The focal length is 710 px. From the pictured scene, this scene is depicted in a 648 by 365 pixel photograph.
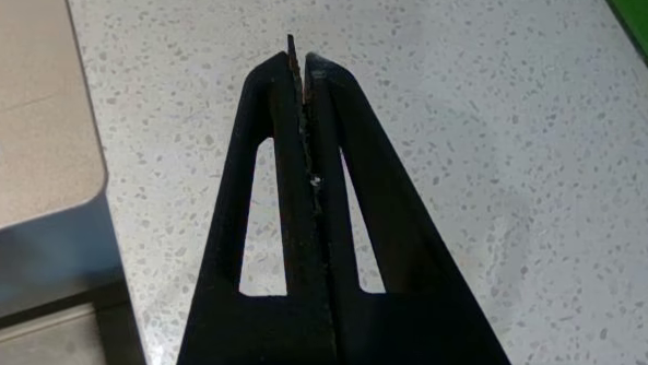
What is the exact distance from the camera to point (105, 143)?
342 millimetres

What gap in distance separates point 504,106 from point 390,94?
2.24 inches

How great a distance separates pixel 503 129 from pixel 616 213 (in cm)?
6.4

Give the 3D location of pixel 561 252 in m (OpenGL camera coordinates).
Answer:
(0.107, -0.031, -0.345)

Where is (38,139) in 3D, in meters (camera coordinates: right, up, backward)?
(-0.142, 0.021, -0.337)

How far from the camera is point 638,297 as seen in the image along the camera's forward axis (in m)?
0.34

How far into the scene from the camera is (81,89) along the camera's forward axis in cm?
34.8

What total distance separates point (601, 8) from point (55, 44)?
294 millimetres

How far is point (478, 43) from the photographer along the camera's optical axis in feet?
1.24

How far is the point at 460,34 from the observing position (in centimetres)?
38.0

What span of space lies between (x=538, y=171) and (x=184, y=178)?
0.561ft

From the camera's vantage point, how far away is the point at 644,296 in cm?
34.2

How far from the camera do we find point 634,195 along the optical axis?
1.174 ft

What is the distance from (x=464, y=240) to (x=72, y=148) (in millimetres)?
193

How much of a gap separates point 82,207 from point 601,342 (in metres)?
0.24

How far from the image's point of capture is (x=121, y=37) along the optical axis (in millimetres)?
362

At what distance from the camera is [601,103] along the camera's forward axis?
14.68 inches

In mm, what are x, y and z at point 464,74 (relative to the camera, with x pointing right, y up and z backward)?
(71, 56, -372)
